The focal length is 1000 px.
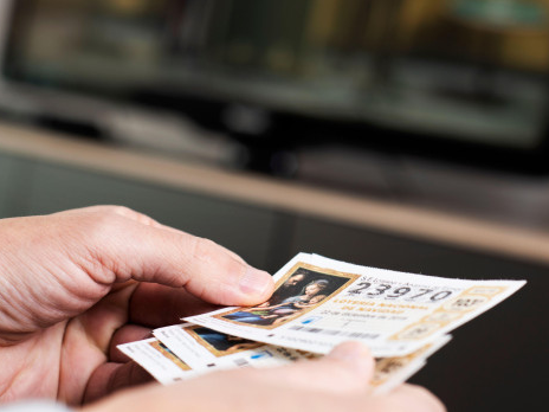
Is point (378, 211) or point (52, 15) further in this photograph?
point (52, 15)

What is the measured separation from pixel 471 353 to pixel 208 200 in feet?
1.43

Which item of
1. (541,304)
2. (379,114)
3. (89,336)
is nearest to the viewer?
(89,336)

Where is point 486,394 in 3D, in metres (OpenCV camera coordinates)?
(0.24, 0.21, 1.10)

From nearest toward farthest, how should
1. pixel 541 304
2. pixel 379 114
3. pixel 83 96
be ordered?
pixel 541 304, pixel 379 114, pixel 83 96

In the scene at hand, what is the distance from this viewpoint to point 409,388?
1.74 feet

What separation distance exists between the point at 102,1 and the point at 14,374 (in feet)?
4.66

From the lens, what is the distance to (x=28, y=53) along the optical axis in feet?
7.21

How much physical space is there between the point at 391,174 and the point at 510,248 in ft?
2.58

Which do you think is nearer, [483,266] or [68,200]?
[483,266]

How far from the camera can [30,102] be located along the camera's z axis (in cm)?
233

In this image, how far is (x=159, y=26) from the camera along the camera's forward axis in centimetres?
200

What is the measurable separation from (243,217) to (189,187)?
0.10 metres

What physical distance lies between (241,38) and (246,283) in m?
1.26

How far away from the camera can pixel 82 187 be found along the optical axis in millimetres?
1475

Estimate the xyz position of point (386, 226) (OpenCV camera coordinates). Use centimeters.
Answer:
(14, 3, 123)

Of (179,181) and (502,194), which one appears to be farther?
(502,194)

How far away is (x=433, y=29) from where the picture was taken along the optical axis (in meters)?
1.67

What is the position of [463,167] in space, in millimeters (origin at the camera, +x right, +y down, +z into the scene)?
(317, -64, 1664)

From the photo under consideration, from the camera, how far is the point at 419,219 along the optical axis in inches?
49.9

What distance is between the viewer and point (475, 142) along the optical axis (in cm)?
162

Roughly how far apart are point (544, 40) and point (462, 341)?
711 millimetres

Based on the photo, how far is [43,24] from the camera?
2.19 m
